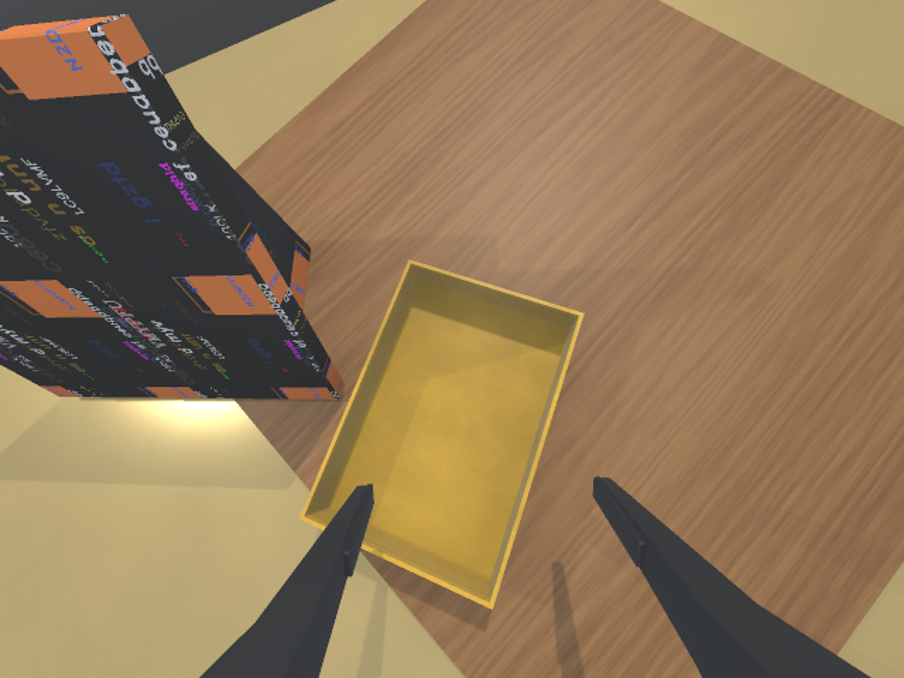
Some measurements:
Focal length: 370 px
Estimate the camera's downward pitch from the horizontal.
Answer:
75 degrees
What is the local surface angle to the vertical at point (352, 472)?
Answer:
90 degrees
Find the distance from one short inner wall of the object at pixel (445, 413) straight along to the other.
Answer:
5.0 inches
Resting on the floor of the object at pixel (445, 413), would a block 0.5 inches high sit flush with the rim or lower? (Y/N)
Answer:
Y
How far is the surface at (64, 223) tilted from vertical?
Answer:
24 degrees
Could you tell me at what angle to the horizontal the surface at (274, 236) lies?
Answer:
90 degrees
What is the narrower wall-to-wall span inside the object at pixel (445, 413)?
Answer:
3.4 inches
